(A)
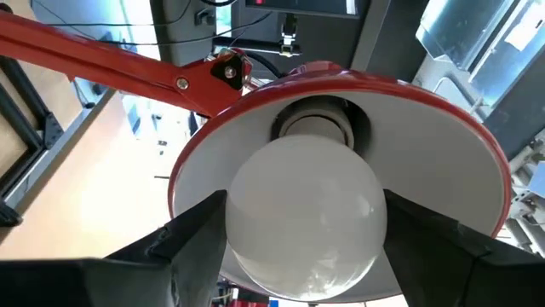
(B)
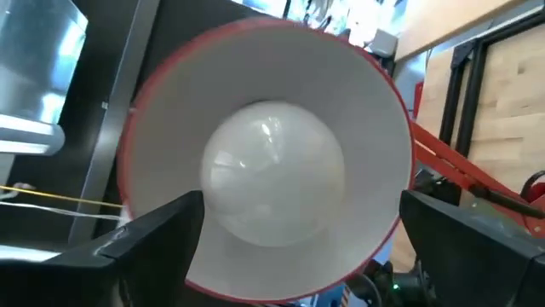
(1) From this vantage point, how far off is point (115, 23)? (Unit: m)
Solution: 2.85 meters.
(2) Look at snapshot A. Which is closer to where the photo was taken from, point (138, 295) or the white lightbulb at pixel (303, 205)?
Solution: Point (138, 295).
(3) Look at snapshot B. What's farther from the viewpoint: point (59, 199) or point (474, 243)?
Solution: Point (59, 199).
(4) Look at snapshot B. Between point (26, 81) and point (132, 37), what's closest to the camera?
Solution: Point (26, 81).
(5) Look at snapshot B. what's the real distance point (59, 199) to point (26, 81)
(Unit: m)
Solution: 1.19 meters.
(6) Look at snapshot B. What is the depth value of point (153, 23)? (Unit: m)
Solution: 2.95 meters.
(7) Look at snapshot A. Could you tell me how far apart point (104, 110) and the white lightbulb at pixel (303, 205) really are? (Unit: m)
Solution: 0.92 meters.
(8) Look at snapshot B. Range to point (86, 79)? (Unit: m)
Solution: 2.76 meters.
